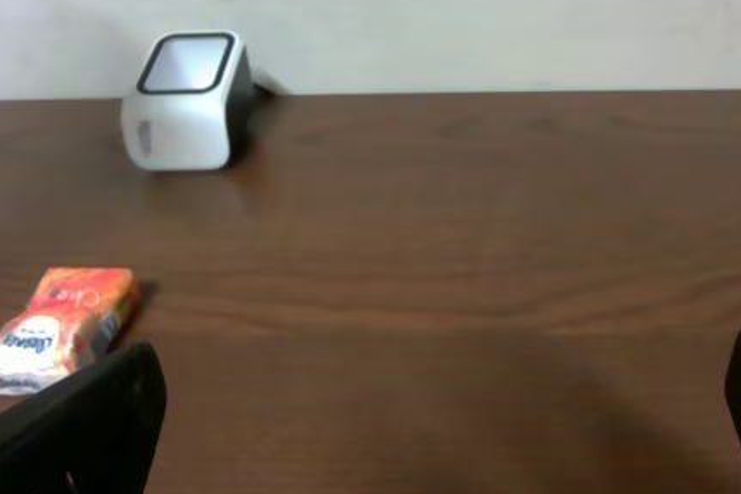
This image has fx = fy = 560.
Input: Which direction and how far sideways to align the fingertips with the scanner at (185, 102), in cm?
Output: 20.6 centimeters to the left.
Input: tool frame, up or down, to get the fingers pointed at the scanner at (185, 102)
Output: Down.
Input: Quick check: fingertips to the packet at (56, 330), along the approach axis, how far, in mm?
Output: 152 millimeters.
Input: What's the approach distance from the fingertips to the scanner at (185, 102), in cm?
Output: 36.8 centimeters.
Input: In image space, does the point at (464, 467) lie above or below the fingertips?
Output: Below.
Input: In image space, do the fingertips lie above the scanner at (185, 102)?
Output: No.
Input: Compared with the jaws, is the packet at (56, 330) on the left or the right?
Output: Left.
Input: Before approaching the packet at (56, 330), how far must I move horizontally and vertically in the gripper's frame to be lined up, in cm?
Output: 19.3 centimeters to the left / 11.2 centimeters down.
